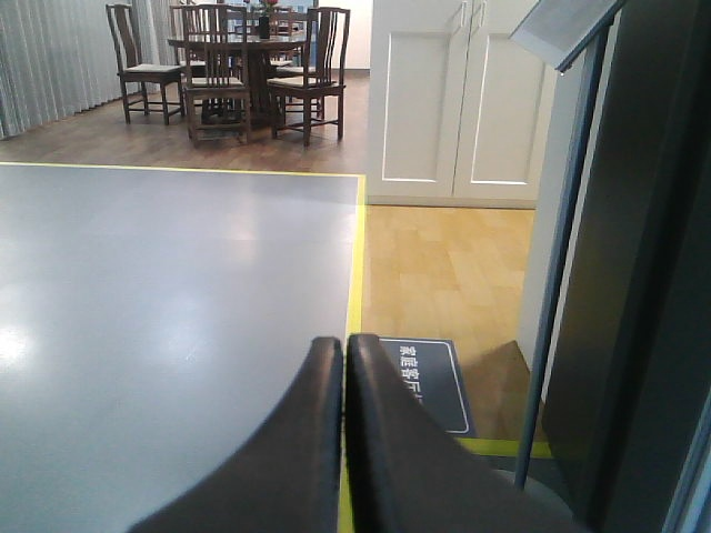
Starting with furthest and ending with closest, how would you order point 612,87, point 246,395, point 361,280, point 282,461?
1. point 361,280
2. point 246,395
3. point 612,87
4. point 282,461

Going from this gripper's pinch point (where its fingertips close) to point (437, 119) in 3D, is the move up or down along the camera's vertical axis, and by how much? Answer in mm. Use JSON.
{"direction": "up", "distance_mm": 657}

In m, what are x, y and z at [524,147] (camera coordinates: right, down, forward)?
(0.940, -0.492, 2.839)

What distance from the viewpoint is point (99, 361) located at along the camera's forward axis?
1734mm

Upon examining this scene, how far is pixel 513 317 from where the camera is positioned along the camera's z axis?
1926 millimetres

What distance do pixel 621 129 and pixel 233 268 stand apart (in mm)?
1655

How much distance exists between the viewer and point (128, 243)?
260.5cm

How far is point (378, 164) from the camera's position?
293.2 cm

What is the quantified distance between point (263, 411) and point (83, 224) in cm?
177.0

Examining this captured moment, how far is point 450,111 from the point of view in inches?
109.20

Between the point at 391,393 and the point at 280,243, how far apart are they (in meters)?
2.479

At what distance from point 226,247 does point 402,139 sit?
3.512 feet

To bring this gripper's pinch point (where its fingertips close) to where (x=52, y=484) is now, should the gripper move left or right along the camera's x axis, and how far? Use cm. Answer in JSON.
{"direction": "left", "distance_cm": 67.2}

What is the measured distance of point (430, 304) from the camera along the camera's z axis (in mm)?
2030

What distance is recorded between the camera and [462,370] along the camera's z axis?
1.673 meters

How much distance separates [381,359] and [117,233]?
111.21 inches

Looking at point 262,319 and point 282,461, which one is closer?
point 282,461

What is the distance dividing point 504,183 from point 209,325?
1764mm

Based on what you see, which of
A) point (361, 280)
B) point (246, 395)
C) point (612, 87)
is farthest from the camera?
point (361, 280)

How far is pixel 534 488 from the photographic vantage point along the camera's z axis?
1260 millimetres

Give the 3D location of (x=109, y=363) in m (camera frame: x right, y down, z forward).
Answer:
(-0.725, 0.378, 1.721)

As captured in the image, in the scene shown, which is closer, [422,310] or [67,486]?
[67,486]

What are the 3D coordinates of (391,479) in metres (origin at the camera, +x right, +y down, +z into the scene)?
(0.006, 0.029, 0.067)

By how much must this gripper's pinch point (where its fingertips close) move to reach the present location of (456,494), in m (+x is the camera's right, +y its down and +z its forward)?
(0.013, -0.001, -0.057)

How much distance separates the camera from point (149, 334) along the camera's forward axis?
1855 millimetres

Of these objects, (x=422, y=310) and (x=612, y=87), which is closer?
(x=612, y=87)

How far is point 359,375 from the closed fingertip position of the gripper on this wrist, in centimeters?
2.2
